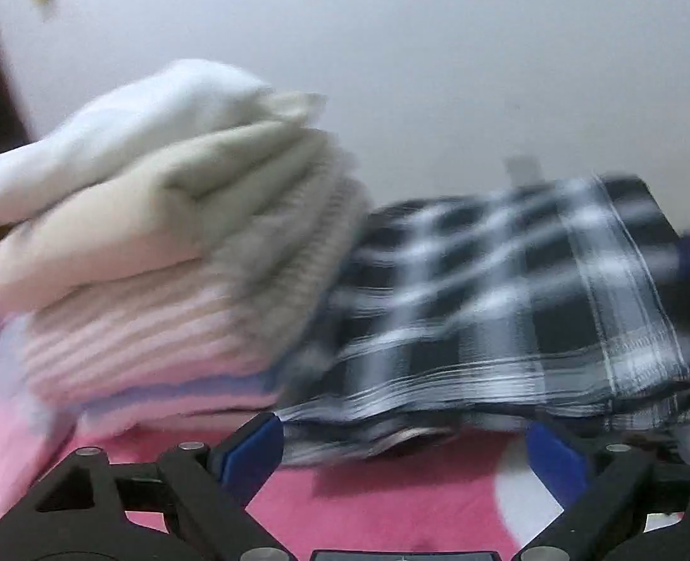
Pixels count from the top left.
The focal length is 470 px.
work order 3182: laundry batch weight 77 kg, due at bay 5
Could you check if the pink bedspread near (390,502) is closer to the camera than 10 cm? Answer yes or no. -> no
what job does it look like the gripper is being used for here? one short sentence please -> it looks like folded laundry is being handled or stacked.
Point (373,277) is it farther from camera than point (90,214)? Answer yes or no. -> yes
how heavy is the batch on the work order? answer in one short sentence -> the batch weighs 77 kg.
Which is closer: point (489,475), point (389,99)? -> point (489,475)
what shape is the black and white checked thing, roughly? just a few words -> roughly a flat rectangle
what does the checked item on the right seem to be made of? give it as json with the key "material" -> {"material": "fabric"}
